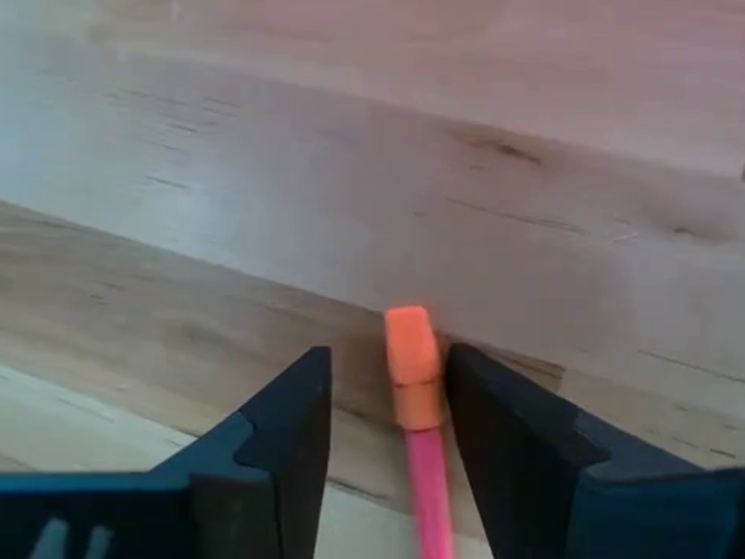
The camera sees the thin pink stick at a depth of 9.7 cm.
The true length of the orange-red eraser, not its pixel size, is 2.4 cm.
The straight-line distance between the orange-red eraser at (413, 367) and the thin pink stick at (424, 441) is 1.5 cm.
